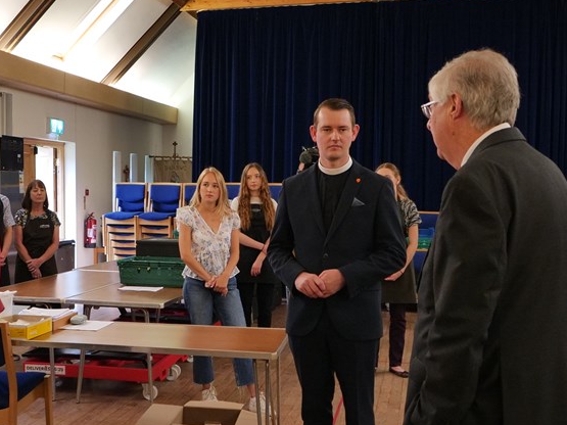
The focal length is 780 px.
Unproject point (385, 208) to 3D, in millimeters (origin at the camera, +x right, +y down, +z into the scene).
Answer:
(397, -11, 3191)

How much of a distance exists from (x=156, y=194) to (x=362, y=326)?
9.19 metres

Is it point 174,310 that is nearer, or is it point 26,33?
point 174,310

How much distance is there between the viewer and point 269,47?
45.2 feet

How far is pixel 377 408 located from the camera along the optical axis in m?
5.23

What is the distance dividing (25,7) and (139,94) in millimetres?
5002

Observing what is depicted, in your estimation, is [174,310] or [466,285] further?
[174,310]

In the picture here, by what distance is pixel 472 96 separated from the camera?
1.87 meters

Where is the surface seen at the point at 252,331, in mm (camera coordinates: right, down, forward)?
(-160, 613, 4027)

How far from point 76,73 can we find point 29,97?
1141mm

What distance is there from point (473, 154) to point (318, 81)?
12.0m

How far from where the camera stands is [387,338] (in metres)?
7.86

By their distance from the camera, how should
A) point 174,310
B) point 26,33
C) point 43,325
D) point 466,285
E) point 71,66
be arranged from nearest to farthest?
point 466,285
point 43,325
point 174,310
point 26,33
point 71,66

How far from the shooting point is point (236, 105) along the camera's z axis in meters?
13.8

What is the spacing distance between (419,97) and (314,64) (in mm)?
1832

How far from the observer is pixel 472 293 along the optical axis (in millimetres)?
1732

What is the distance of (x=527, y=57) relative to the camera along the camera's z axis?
13.1 m

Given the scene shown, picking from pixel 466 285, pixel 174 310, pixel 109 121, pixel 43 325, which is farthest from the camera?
pixel 109 121

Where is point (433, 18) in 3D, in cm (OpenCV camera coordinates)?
(240, -313, 1340)

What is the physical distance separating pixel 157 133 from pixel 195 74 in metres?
2.01

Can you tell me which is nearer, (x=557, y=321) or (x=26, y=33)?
(x=557, y=321)

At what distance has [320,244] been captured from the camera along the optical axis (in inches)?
125

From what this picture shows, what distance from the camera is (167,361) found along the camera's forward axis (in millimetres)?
5646
